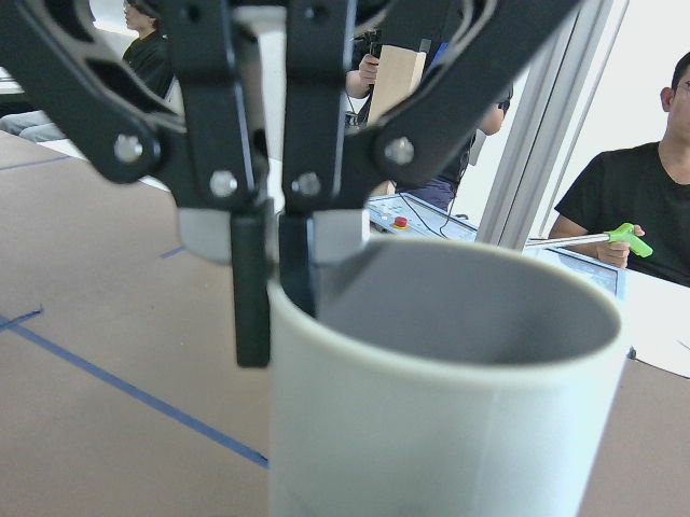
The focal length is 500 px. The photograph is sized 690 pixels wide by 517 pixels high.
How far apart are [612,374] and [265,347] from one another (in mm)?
77

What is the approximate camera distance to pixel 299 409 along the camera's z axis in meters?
0.110

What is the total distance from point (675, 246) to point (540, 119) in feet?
3.377

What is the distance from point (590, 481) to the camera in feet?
1.440

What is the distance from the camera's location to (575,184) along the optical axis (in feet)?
4.896

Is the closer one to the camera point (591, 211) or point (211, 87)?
point (211, 87)

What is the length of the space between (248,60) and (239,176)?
2.6 cm

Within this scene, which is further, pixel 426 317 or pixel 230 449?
pixel 230 449

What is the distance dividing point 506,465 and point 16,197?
84.6 centimetres

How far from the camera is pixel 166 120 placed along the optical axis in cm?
11.5

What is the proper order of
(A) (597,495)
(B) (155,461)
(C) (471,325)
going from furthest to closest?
(A) (597,495) > (B) (155,461) > (C) (471,325)

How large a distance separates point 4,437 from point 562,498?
0.412 meters

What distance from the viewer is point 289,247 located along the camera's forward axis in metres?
0.114

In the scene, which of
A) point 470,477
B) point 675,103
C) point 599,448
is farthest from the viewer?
point 675,103

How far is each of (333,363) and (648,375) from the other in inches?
25.61

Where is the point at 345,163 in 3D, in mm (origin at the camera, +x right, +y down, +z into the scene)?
(0, -20, 107)

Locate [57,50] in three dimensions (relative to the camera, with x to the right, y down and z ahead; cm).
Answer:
(-5.7, -4.1, 9.8)

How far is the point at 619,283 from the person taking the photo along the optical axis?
42.08 inches

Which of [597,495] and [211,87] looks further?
[597,495]

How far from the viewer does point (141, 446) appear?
0.387 meters

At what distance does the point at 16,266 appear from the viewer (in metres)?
0.584

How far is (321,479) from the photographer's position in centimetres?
11.6

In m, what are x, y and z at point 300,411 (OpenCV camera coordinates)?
(-0.010, 0.034, 0.110)
